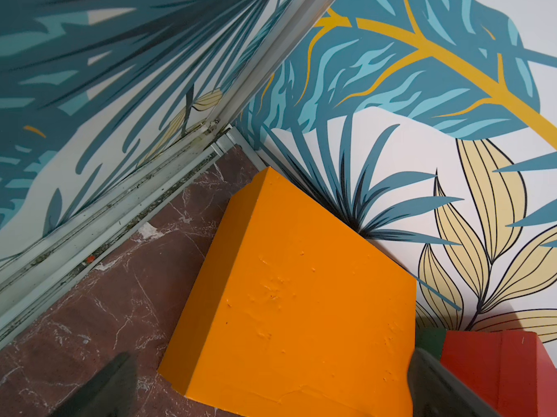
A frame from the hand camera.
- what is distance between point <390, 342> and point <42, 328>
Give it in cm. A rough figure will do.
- About 44 cm.
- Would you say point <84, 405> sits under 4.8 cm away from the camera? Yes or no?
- No.
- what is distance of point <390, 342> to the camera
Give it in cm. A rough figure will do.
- About 41 cm.
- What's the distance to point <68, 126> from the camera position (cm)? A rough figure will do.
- About 18 cm.
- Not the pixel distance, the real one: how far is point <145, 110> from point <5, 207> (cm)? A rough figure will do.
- About 13 cm.
